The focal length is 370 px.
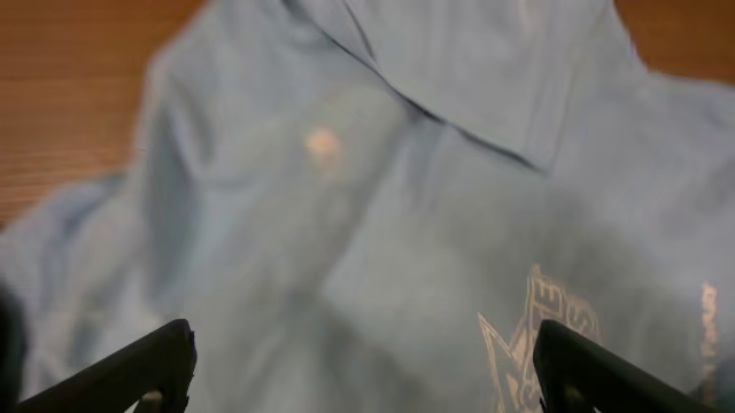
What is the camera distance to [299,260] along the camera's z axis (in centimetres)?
15.7

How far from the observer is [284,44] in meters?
0.169

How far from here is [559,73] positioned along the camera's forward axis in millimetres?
178

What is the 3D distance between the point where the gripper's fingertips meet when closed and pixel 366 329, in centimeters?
6.2

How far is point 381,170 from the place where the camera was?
16.5 centimetres

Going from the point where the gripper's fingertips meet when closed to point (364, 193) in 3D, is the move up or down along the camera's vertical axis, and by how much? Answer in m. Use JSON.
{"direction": "up", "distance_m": 0.040}

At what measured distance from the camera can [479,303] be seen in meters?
0.160

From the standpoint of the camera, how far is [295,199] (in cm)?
16.0

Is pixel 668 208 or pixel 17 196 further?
pixel 668 208

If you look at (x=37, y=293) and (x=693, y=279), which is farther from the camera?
(x=693, y=279)

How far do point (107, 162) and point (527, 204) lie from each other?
0.602ft

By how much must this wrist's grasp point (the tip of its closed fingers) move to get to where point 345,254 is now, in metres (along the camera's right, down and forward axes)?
(-0.009, -0.014, 0.063)

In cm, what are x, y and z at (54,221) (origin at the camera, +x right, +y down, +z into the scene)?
(-12.9, 0.6, 15.2)

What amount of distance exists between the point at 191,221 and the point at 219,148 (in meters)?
0.034

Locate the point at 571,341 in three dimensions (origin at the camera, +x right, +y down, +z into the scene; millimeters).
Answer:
(44, 29, 80)

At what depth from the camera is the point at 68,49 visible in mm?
162

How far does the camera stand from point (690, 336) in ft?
0.541

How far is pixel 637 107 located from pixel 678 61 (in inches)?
1.35

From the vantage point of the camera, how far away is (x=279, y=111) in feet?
0.541

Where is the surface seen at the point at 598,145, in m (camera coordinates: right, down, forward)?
(0.108, -0.029, 0.174)

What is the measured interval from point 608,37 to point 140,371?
0.750 feet

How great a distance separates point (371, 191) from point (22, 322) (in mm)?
148

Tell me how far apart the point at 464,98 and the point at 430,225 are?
62 mm

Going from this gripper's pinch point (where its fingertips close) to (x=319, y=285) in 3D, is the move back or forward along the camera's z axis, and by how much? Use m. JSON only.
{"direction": "forward", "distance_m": 0.061}
